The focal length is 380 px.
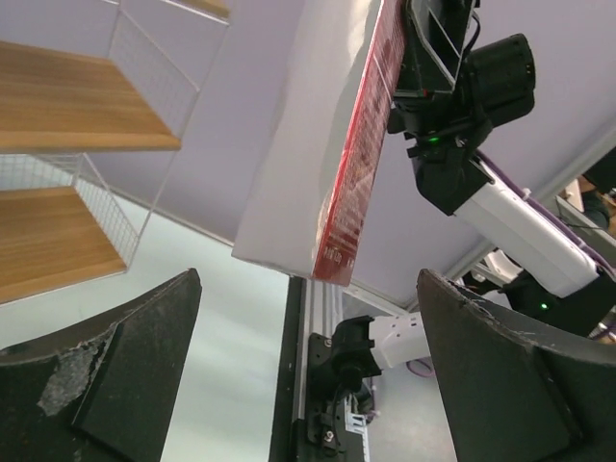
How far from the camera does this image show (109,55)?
1.692ft

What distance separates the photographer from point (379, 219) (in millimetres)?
801

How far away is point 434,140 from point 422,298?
26.1 centimetres

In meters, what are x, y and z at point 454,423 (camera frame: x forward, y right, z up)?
(0.113, 0.043, -0.057)

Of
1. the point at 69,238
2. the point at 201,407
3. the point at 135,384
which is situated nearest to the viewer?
the point at 135,384

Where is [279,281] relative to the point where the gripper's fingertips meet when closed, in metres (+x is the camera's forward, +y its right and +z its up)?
(0.620, -0.063, -0.080)

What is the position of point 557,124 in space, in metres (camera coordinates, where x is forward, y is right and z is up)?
(0.676, 0.448, 0.198)

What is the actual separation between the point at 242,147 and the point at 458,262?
0.539m

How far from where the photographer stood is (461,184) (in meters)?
0.377

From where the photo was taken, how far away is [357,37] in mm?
165

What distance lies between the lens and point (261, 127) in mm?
686

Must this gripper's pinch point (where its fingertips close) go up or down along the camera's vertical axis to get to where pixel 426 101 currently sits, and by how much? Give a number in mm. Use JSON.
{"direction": "up", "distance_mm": 135}

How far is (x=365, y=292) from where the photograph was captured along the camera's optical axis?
2.954 feet

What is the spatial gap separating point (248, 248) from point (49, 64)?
0.440 m

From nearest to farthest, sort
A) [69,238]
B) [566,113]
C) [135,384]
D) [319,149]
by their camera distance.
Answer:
[135,384] → [319,149] → [69,238] → [566,113]

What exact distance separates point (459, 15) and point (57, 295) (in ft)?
1.848

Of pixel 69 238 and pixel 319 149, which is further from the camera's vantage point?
pixel 69 238

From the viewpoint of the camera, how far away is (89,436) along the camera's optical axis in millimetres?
77

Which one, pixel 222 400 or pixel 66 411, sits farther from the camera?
pixel 222 400

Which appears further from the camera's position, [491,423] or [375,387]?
[375,387]

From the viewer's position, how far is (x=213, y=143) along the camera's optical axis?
70.5 cm

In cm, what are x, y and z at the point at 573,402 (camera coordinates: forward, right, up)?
(6.1, 4.3, -2.8)

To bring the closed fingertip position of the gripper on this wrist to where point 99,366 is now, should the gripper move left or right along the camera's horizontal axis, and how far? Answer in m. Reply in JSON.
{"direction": "left", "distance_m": 0.044}

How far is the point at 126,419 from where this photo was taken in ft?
0.302

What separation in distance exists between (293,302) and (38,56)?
54.6 centimetres

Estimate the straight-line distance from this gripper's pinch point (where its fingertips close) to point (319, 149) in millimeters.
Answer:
55

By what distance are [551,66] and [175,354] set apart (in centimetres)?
73.8
